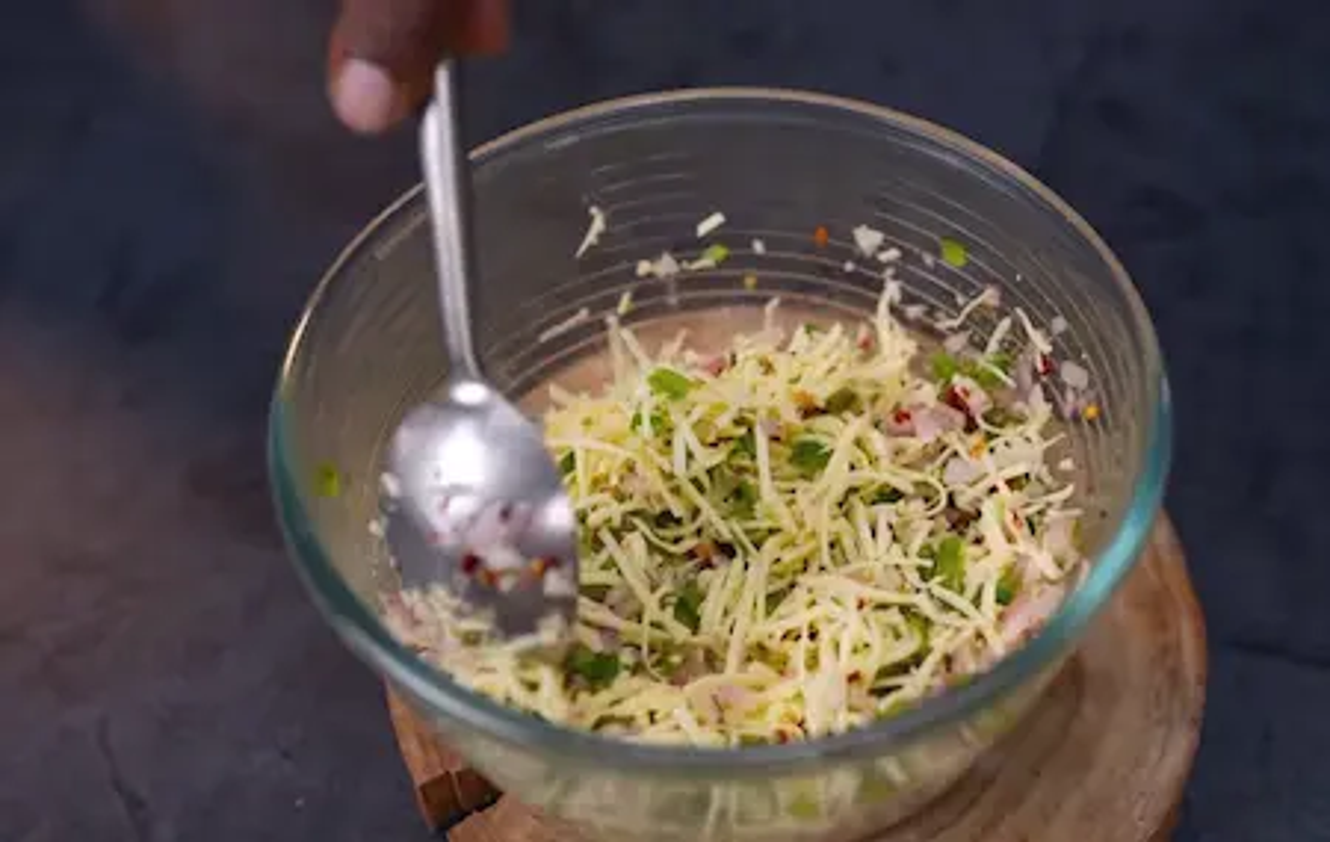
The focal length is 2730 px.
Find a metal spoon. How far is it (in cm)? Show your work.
Location: (474, 447)
Edge pixels: (438, 69), (503, 636)
Span in pixels = √((503 - 438)² + (636 - 69)²) = 571 px
Real span ≈ 13.4 cm
Depth = focal length × real span / span in pixels = 2730 × 13.4 / 571 = 64.1 cm
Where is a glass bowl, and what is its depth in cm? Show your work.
Location: (545, 338)
Edge pixels: (270, 462), (1157, 347)
Span in pixels = √((1157 - 270)² + (462 - 347)²) = 894 px
Real span ≈ 22.3 cm
Depth = focal length × real span / span in pixels = 2730 × 22.3 / 894 = 68.1 cm
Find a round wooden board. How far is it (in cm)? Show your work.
Location: (1012, 790)
Edge pixels: (427, 819), (1201, 707)
Span in pixels = √((1201 - 427)² + (819 - 707)²) = 782 px
Real span ≈ 18.9 cm
Depth = focal length × real span / span in pixels = 2730 × 18.9 / 782 = 66.0 cm
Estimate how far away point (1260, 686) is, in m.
0.734
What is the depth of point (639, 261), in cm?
73.0
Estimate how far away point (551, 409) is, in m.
0.715
